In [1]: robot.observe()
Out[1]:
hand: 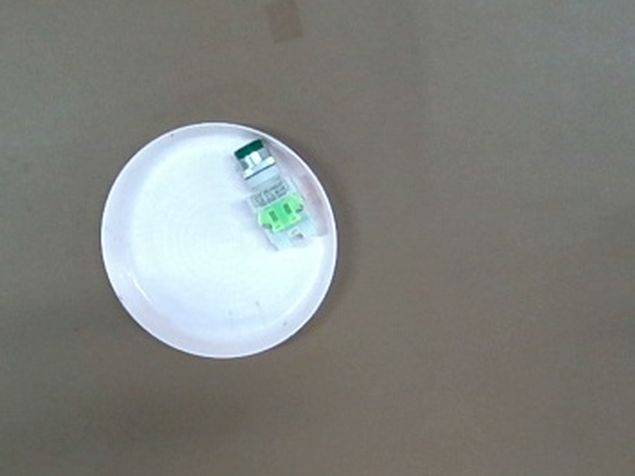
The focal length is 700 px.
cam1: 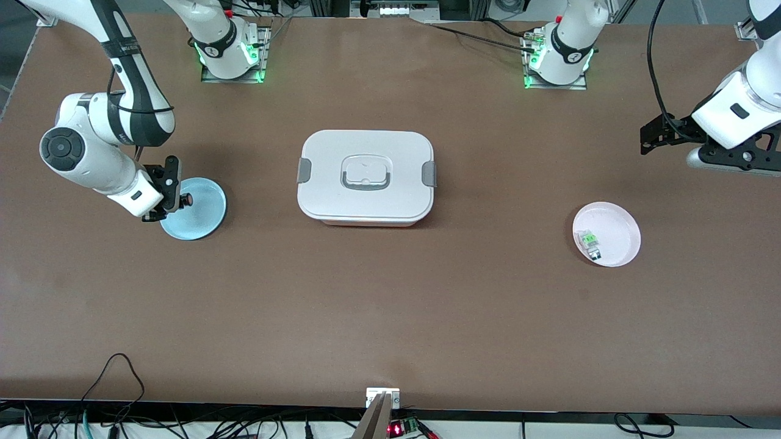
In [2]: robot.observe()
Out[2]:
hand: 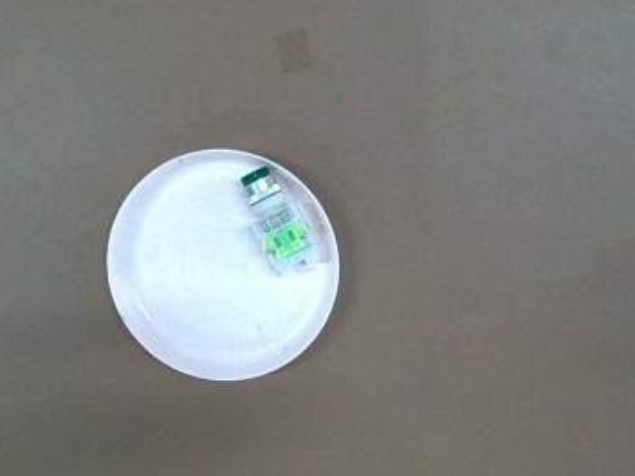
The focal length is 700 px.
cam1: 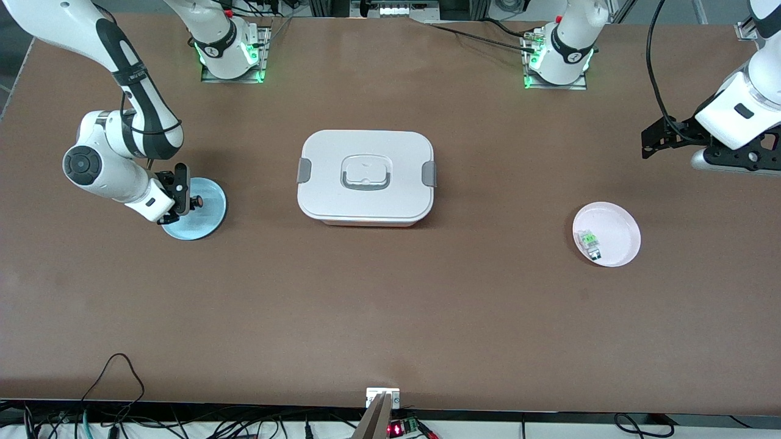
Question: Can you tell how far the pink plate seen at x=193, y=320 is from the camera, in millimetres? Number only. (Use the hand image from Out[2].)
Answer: 573

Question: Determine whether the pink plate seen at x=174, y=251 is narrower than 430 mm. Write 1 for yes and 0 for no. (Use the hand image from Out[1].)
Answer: 1

